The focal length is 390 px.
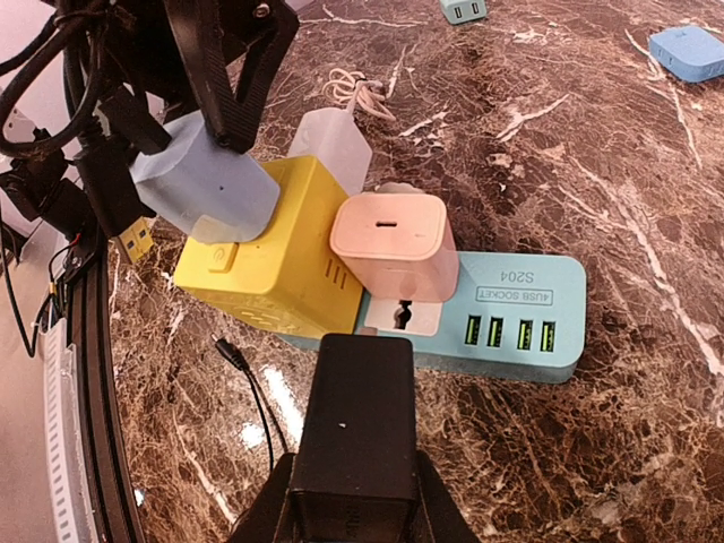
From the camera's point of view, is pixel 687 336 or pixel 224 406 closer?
pixel 687 336

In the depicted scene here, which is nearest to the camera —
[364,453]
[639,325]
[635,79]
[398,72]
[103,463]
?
[364,453]

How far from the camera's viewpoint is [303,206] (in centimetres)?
13.6

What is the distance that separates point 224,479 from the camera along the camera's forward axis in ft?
0.638

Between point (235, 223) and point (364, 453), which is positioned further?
point (235, 223)

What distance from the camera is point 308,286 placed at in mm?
139

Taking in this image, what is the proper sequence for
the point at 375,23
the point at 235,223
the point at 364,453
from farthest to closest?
1. the point at 375,23
2. the point at 235,223
3. the point at 364,453

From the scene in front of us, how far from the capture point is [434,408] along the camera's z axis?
0.172 m

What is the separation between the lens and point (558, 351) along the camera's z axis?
0.134 meters

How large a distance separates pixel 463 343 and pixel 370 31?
1.242ft

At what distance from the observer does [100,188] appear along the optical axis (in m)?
0.093

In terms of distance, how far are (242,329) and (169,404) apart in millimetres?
78

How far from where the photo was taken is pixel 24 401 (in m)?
0.325

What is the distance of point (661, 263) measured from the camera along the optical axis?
15.4 centimetres

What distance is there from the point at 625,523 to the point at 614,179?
0.591 feet

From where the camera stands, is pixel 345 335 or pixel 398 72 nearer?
pixel 345 335

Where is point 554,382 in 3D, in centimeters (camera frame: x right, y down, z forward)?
(9.0, 4.9, 15.2)

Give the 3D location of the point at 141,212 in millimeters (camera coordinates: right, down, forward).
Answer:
(-65, -19, 107)

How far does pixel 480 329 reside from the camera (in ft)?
0.494

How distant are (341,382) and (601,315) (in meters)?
0.140

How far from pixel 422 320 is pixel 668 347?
12.0 cm

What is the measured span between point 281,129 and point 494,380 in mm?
284

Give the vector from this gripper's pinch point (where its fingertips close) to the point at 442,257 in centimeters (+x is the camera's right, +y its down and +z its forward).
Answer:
(3.3, -5.7, 4.4)

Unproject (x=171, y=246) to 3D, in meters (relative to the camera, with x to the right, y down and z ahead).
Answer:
(-0.162, -0.024, 0.323)

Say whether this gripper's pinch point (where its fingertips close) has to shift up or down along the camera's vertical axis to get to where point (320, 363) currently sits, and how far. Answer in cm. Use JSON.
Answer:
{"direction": "up", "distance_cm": 2.9}

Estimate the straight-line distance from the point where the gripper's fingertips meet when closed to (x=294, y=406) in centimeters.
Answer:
11.4

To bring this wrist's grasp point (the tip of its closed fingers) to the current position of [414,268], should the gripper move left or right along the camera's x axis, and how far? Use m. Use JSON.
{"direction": "right", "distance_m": 0.022}
